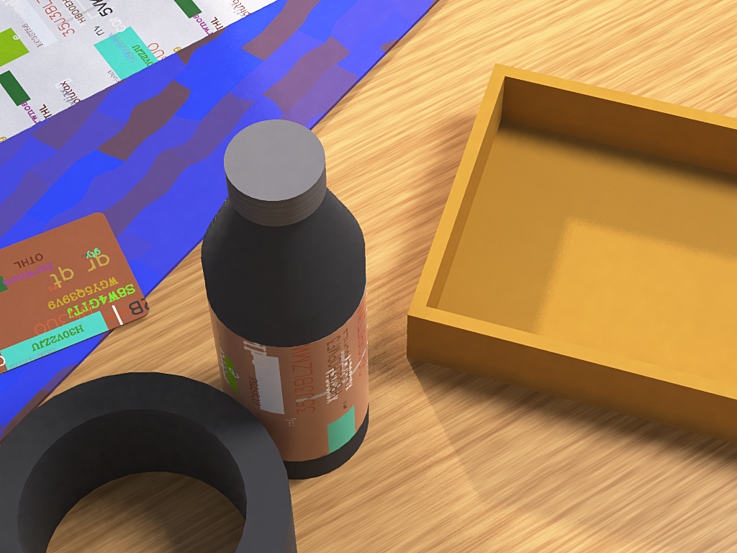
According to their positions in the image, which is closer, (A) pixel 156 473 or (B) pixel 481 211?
(A) pixel 156 473

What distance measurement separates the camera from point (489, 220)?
680 millimetres

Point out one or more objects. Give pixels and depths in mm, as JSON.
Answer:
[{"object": "bottle", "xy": [290, 298], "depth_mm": 524}]

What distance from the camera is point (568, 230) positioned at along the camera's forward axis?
2.220 feet

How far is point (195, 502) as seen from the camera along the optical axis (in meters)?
0.617

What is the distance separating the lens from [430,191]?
2.269 ft

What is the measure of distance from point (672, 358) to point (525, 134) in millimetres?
119

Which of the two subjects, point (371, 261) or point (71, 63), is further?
point (71, 63)

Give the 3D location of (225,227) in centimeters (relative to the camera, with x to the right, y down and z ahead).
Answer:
(-4.4, -1.5, 52.2)

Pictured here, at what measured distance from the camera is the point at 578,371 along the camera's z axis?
619 millimetres

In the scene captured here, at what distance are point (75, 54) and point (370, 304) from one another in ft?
0.585

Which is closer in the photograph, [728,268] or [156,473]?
[156,473]

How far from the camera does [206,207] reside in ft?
2.250

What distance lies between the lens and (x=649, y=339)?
0.649 m

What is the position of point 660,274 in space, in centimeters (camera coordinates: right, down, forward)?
(11.4, -0.1, 66.5)

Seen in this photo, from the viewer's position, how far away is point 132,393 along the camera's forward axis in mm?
587

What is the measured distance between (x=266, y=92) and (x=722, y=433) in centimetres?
23.8

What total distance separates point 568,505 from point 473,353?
66mm
